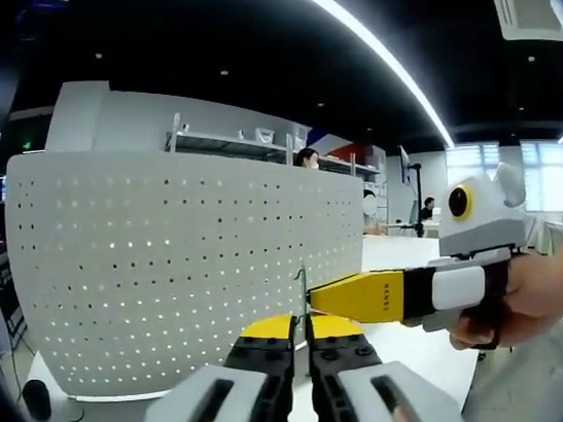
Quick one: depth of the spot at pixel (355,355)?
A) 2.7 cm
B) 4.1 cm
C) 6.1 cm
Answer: C
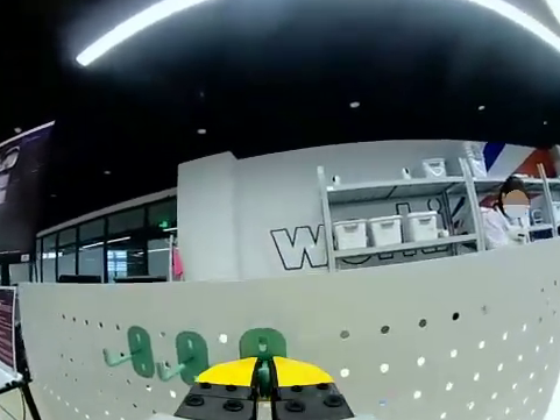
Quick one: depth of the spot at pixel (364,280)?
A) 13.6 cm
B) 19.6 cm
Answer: A
